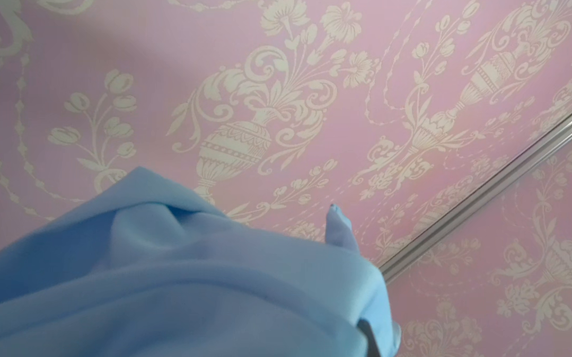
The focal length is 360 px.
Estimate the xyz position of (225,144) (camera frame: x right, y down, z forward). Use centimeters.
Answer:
(-6.9, -4.0, 44.3)

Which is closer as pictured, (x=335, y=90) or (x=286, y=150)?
(x=335, y=90)

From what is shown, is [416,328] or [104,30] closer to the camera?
[104,30]

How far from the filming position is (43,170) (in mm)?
398

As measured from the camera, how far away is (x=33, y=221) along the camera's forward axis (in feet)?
1.46

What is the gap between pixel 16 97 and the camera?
0.33 m

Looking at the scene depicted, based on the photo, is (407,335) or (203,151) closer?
(203,151)

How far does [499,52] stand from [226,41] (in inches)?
15.18

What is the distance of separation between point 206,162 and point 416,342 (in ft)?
2.28

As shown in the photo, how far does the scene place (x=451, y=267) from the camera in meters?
0.83

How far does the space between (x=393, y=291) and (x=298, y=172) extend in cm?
55.7

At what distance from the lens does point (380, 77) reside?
17.07 inches

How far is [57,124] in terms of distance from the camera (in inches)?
14.33

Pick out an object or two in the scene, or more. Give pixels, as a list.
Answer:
- fabric (116, 345)

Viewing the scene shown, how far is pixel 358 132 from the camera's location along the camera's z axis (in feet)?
1.65

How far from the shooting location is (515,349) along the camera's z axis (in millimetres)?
707

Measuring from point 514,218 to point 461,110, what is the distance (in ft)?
1.17

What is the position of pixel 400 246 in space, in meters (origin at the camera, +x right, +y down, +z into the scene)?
(0.290, 0.158, 0.882)
